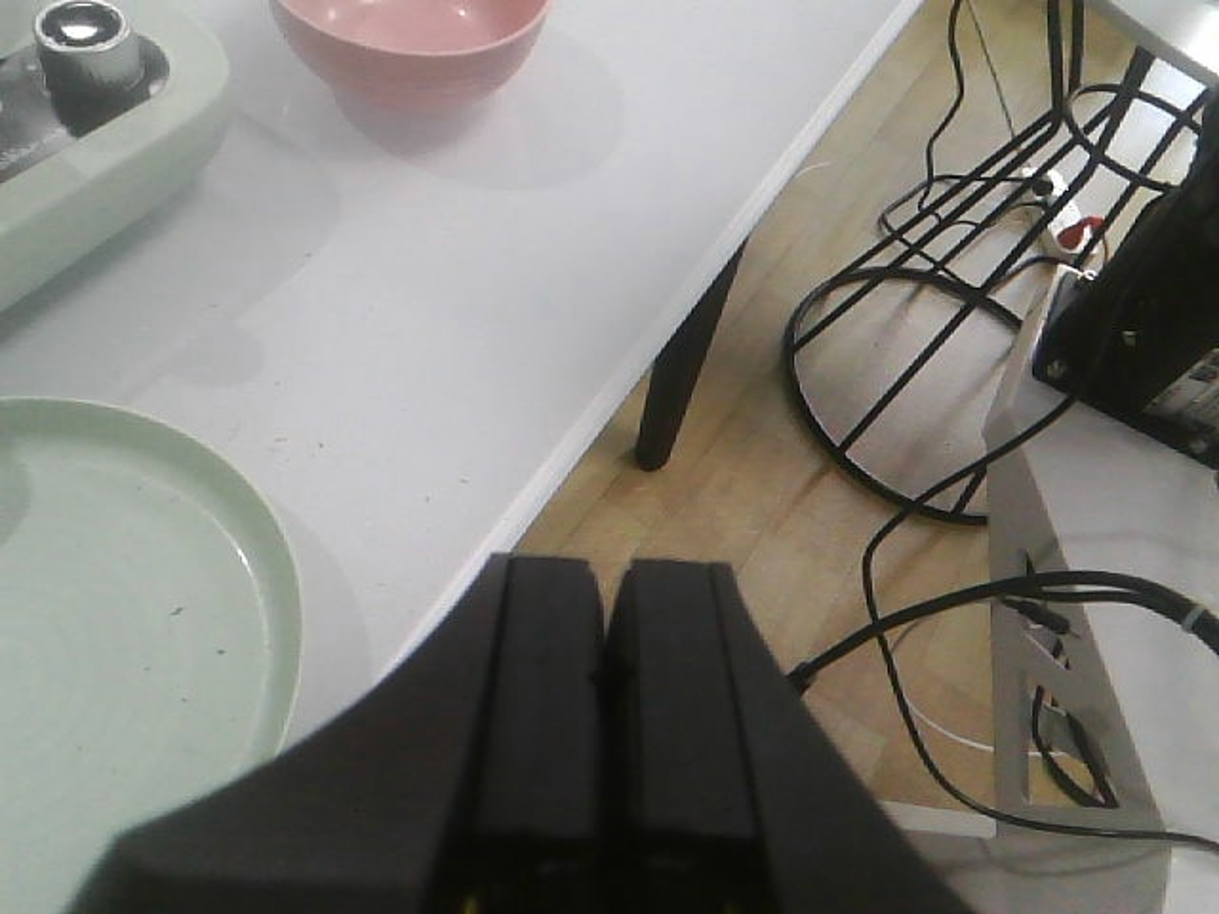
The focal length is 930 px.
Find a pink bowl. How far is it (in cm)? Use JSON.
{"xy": [425, 56], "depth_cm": 38.8}
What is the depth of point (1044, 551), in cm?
40.3
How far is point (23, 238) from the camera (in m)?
0.315
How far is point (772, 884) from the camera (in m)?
0.065
